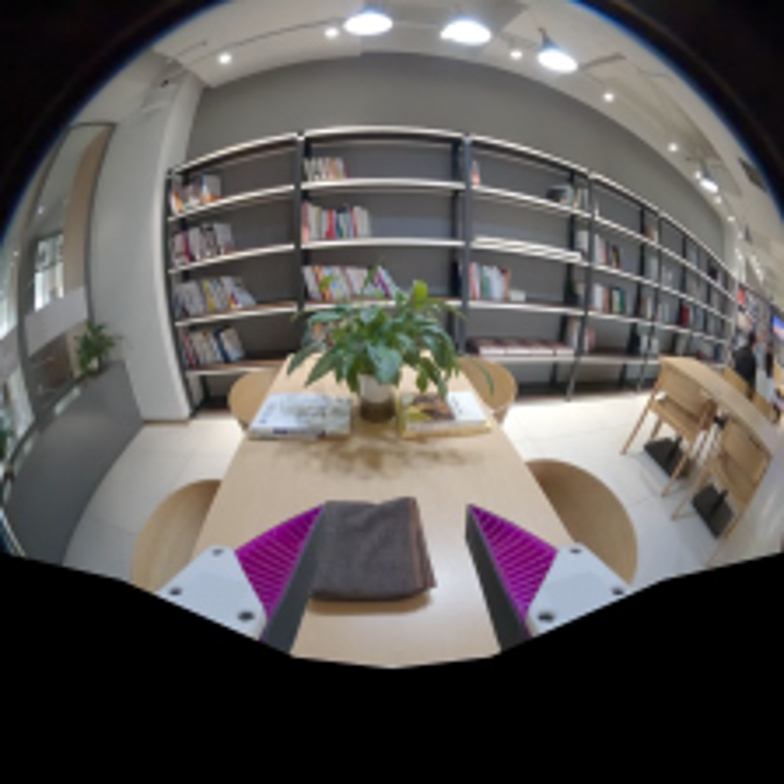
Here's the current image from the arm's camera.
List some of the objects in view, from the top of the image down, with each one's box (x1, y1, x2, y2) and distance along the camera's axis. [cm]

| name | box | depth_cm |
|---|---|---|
| green potted plant | [287, 280, 462, 420] | 60.6 |
| wooden chair | [458, 357, 518, 424] | 124.1 |
| wooden chair | [228, 368, 276, 430] | 108.0 |
| book | [396, 392, 490, 438] | 77.2 |
| book | [248, 392, 354, 438] | 77.7 |
| wooden table | [192, 410, 570, 665] | 59.2 |
| wooden chair | [528, 458, 637, 581] | 56.6 |
| wooden chair | [133, 480, 220, 592] | 48.0 |
| dark brown folded cloth | [312, 497, 434, 602] | 42.6 |

